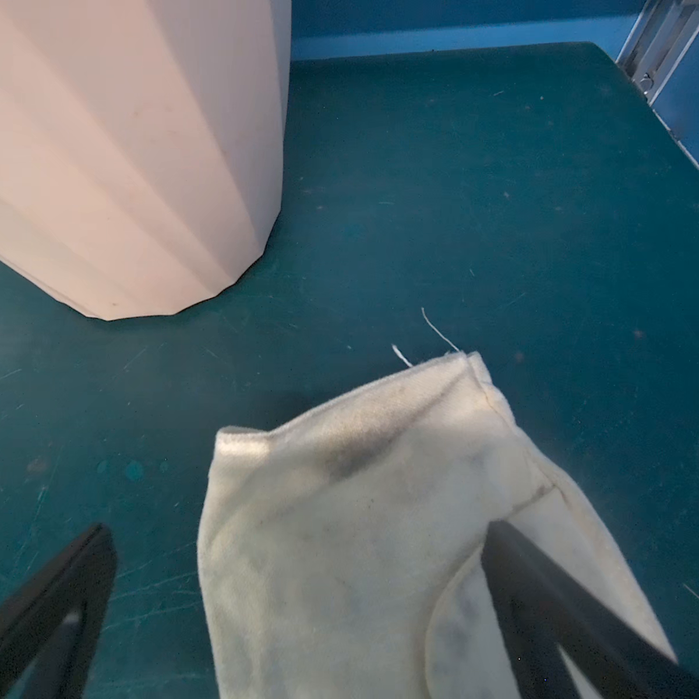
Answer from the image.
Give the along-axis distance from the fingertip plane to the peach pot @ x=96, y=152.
0.077 meters
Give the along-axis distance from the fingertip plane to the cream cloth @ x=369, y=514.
0.044 meters
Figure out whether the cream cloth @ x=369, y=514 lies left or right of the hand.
right
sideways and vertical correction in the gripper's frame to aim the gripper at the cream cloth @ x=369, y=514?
right by 0.024 meters, down by 0.038 meters
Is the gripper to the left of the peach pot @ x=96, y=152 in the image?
nope
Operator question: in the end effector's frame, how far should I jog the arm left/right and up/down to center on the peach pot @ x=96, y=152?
left by 0.070 meters, up by 0.080 meters
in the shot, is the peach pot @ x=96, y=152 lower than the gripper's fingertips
nope
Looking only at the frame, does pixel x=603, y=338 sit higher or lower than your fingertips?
higher
